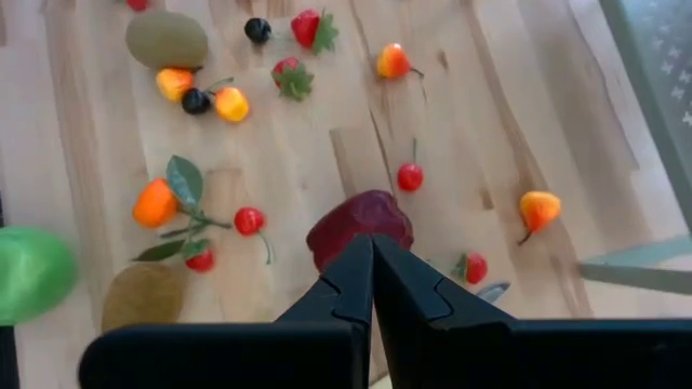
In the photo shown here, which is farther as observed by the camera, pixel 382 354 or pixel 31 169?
pixel 31 169

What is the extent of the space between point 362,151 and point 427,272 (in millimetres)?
264

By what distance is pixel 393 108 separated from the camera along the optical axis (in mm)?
341

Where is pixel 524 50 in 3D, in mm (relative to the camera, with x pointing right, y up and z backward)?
(180, 144, -348)

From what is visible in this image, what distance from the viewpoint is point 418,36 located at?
13.84 inches

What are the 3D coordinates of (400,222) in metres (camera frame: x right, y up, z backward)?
(0.042, -0.021, -0.267)

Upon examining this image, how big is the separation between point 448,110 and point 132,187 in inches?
12.22

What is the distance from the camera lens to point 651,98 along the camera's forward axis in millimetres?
203

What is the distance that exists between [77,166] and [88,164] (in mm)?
11

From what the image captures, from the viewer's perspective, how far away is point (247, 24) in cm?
33.8

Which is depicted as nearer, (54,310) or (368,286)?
(368,286)

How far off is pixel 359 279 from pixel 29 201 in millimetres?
397

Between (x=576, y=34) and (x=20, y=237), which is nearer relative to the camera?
(x=20, y=237)

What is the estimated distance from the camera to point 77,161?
33.7 centimetres

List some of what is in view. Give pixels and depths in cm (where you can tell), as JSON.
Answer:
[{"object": "kiwi", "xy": [168, 39], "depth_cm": 31.2}, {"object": "dark maroon fruit", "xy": [362, 226]}]

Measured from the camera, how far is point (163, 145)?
0.338 metres

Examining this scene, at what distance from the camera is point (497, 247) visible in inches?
12.59

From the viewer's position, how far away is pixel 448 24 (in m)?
0.353
